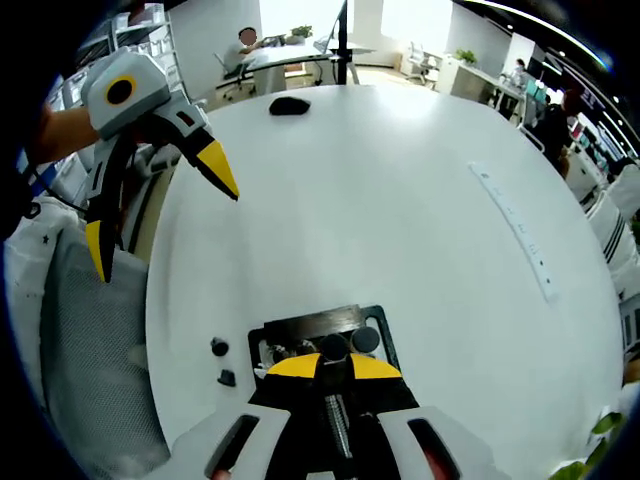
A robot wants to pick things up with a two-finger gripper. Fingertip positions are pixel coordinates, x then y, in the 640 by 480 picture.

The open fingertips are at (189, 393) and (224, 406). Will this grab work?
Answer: No

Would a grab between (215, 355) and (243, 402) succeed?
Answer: No

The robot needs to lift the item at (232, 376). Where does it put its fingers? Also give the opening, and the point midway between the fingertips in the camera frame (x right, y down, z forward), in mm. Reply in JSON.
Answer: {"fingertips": [[226, 364], [229, 391]], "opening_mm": 29, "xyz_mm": [-104, 124, 173]}

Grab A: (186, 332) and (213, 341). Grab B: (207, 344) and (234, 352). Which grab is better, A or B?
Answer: B

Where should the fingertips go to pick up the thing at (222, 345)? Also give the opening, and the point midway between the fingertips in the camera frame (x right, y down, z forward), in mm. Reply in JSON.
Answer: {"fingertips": [[210, 338], [231, 355]], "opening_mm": 32, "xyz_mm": [-115, 94, 187]}

